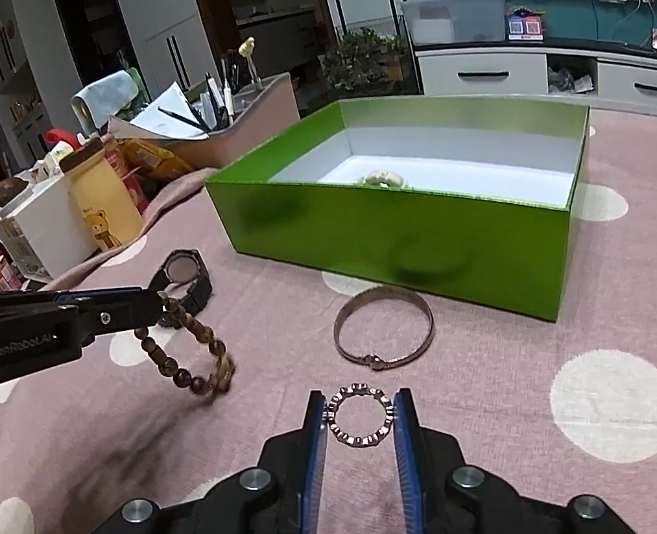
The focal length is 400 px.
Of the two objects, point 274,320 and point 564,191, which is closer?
point 274,320

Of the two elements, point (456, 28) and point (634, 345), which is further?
point (456, 28)

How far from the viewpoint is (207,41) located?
7.805 feet

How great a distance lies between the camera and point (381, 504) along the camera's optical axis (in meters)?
0.150

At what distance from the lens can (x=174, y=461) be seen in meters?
0.194

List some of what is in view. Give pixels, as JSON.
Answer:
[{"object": "small silver ring bracelet", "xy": [360, 416]}, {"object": "wooden bead bracelet", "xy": [186, 350]}]

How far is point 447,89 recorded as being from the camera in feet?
5.599

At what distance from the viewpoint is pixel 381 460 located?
0.550 ft

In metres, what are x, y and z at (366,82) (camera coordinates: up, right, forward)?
(0.966, 0.181, 1.919)

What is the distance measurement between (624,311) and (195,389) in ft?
0.869

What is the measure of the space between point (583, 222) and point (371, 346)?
0.197 meters

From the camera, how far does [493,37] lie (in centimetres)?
149.6

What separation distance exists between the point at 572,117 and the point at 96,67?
432.6cm

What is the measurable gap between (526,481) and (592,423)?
0.045 metres

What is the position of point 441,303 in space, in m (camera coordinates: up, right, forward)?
(-0.022, 0.070, 0.239)

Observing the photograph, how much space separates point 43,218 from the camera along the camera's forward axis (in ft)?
1.377

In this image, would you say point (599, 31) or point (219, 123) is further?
point (599, 31)

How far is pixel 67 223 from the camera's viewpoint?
450mm
